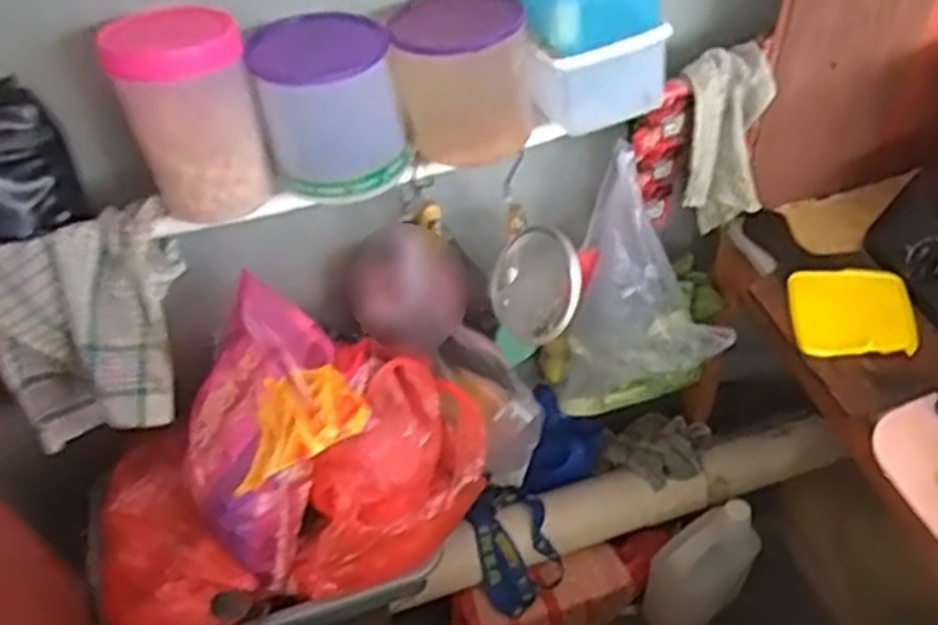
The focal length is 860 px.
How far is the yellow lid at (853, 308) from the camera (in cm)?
104.5
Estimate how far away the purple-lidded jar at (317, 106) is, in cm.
90.0
